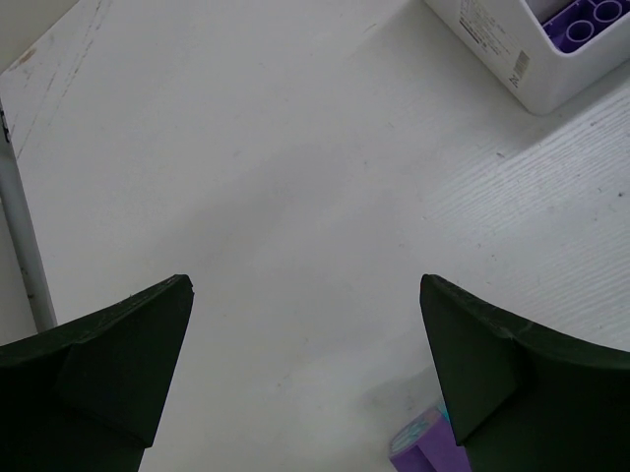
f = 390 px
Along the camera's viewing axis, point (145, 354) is 11.3cm out.
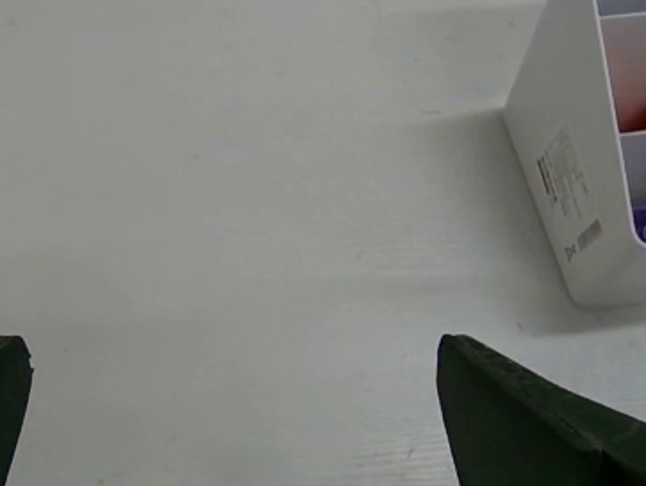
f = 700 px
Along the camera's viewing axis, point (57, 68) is 44.5cm out.
